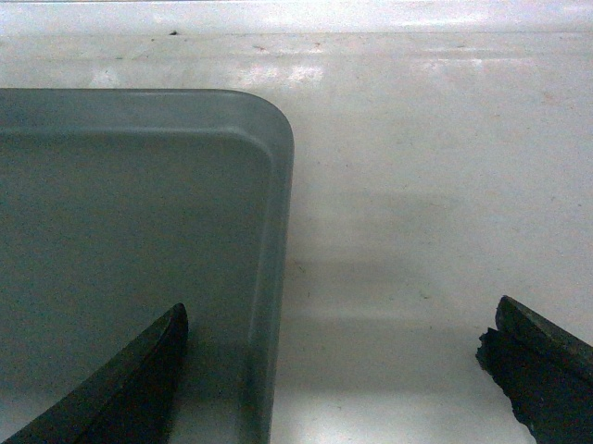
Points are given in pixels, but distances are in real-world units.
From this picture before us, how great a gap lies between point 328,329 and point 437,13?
207mm

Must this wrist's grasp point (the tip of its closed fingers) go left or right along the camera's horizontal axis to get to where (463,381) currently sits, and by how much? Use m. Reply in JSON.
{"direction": "right", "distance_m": 0.033}

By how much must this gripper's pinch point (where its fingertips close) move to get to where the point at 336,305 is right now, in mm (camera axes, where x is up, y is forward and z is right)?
(-1, 12, 1)

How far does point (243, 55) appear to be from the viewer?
0.703 ft

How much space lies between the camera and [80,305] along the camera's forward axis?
0.108 meters

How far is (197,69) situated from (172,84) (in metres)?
0.018

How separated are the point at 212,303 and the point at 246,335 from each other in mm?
13

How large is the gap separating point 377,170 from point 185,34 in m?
0.164

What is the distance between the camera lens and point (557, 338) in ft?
0.267

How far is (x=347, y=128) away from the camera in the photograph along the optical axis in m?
0.170

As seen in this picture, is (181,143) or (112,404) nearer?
(112,404)

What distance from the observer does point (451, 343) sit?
10.0cm

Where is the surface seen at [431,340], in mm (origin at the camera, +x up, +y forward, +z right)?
(-31, 101, 35)

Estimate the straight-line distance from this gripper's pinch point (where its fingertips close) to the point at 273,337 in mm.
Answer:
19

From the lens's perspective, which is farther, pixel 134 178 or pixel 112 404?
pixel 134 178

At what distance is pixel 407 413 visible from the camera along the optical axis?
94 millimetres

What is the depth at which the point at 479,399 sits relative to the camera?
93 millimetres

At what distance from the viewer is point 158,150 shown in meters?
0.152

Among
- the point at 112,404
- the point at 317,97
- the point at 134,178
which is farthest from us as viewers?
the point at 317,97

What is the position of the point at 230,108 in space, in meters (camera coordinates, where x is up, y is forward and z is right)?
(0.052, 0.160, -0.031)

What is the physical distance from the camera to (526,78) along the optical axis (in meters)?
0.194

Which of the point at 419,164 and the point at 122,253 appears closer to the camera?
the point at 122,253

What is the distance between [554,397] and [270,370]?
0.066 metres

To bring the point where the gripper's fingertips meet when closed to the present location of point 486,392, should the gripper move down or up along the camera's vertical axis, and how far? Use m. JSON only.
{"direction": "down", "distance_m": 0.020}

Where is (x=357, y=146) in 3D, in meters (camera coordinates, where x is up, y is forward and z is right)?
(0.036, 0.160, 0.023)

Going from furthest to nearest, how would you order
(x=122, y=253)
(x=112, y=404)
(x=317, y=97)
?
1. (x=317, y=97)
2. (x=122, y=253)
3. (x=112, y=404)

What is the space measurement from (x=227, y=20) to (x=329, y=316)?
0.644ft
